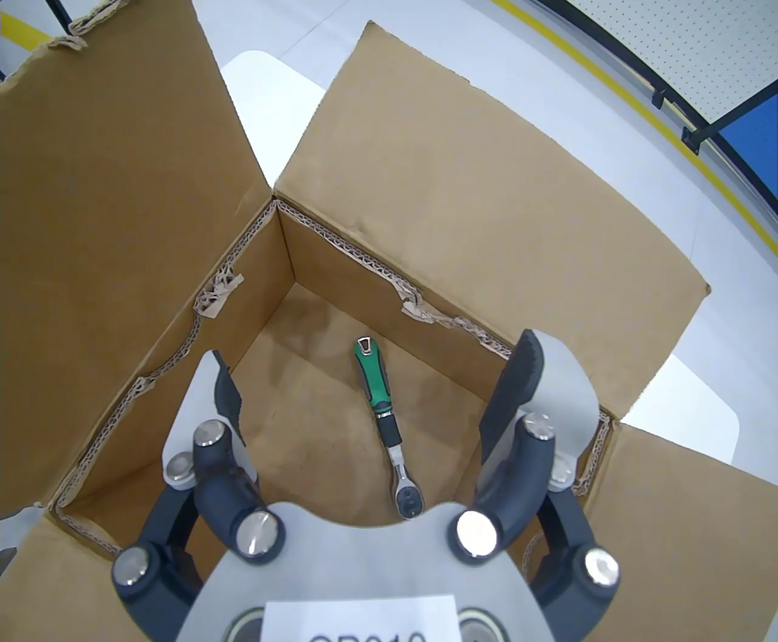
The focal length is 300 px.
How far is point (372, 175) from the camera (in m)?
0.197
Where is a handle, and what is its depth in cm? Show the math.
Location: (374, 380)
Opposite edges: (363, 337), (389, 447)
Span in pixels = sqrt((389 - 363)^2 + (447 - 337)^2) = 113 px
Actual span ≈ 12.1 cm
Depth = focal length * actual span / span in pixels = 300 * 12.1 / 113 = 32.1 cm
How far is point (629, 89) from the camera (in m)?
1.459
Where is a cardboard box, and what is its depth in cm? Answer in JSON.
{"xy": [420, 217], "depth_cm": 20.2}
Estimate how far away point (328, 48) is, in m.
1.162
